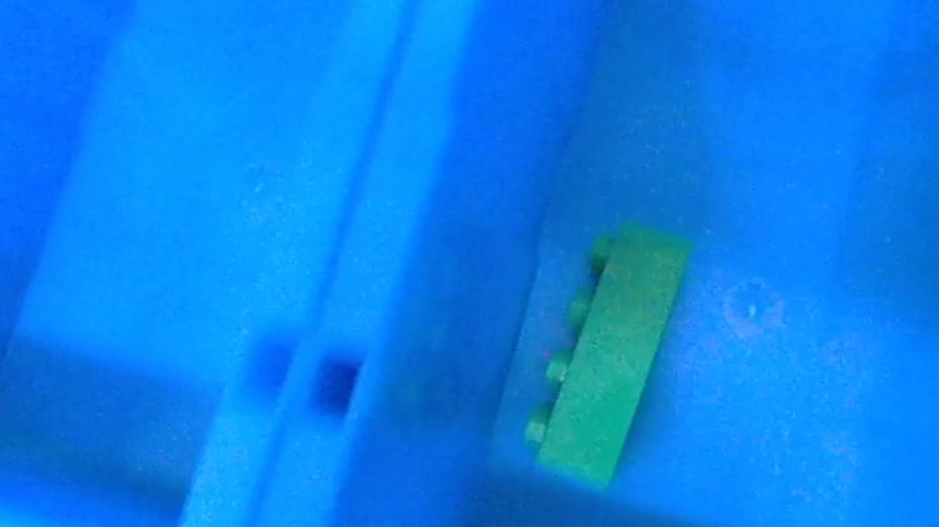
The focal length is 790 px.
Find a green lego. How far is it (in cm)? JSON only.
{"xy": [581, 434], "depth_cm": 19.2}
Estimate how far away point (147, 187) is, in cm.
24.5
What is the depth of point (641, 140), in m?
0.23
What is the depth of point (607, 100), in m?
0.23
